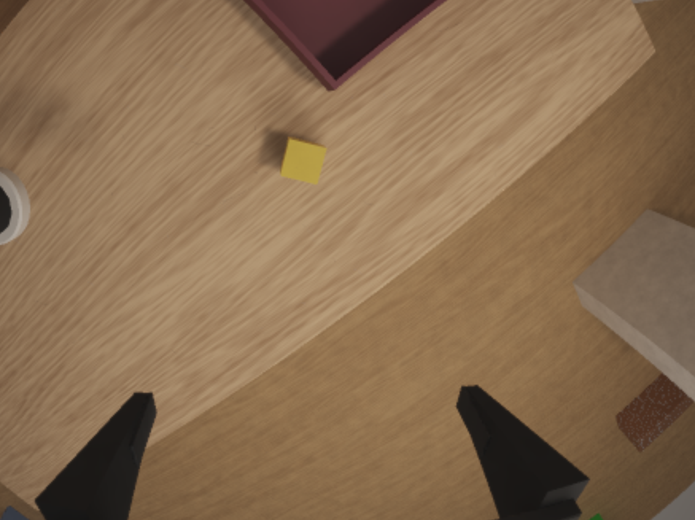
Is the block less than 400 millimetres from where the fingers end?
yes
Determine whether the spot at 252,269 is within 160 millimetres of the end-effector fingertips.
no
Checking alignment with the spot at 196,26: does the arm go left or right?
In this image, the spot at 196,26 sits on the gripper's left.
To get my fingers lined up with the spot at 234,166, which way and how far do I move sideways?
The side offset from the fingertips to the spot at 234,166 works out to 54 millimetres to the left.
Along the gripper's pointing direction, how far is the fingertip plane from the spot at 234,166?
Moving straight along its axis, the tool tip reaches the level of the spot at 234,166 after 317 millimetres.
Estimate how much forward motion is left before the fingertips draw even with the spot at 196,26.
In the pointing direction, the distance still to close between the jaws and the spot at 196,26 is 319 millimetres.
